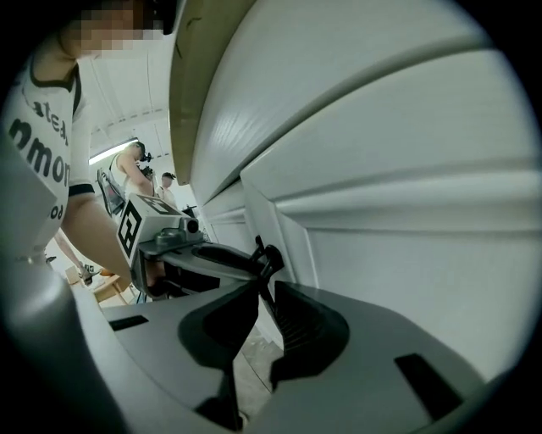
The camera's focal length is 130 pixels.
The camera sees the spot at pixel [159, 219] at a depth of 5.1 in.
The spot at pixel [327, 247] is at a depth of 2.6 in.
The distance from the camera to the spot at pixel [280, 167] is 3.0 in.
